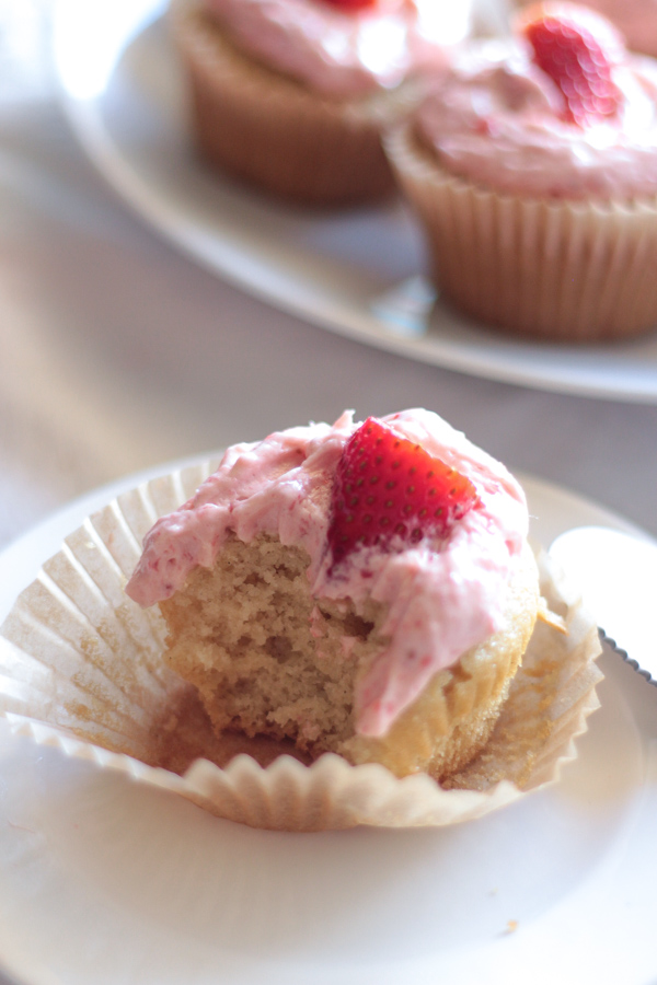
Between the frosting swirl at <402, 580> and the cupcake at <349, 591>, what's the distance (cm)? 1.0 cm
distance from camera to the cupcake at <349, 591> (cm)? Estimated at 24.2 cm.
Roughly how far is point <402, 799> from the red strawberry at <392, 491> in the actual scene (cm)? Estimated: 4.8 cm.
